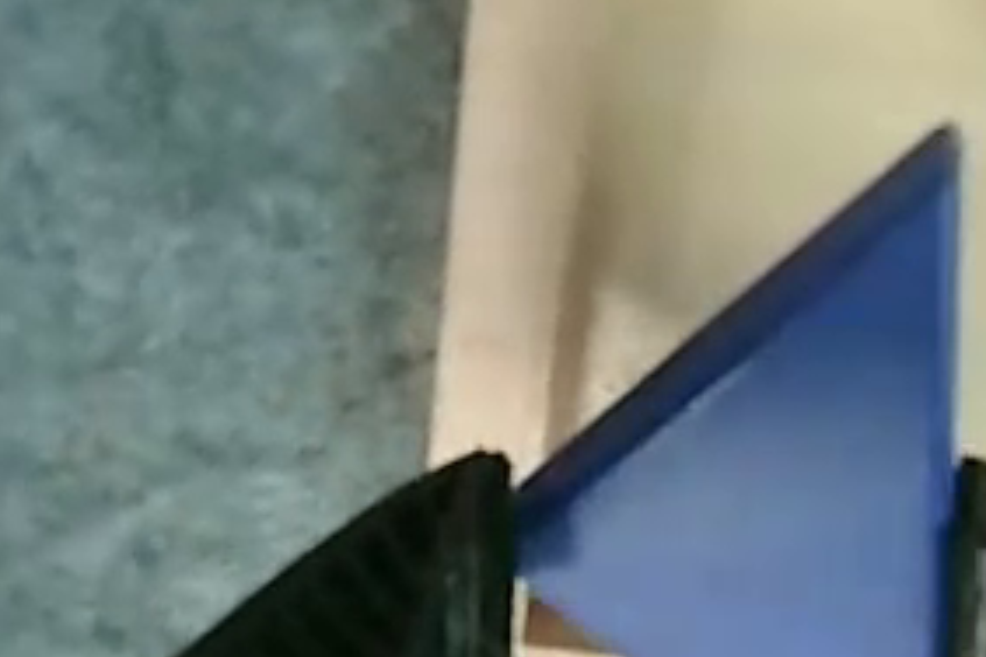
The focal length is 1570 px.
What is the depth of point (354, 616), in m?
0.10
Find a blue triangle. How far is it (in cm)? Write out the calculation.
Position in the image: (746, 525)
Edges: (522, 493), (949, 505)
Size in pixels = sqrt((949 - 522)^2 + (505 - 493)^2) = 427 px
True size ≈ 3.1 cm
Depth = focal length * true size / size in pixels = 1570 * 3.1 / 427 = 11.4 cm
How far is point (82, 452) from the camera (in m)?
0.15
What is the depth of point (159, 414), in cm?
14.5
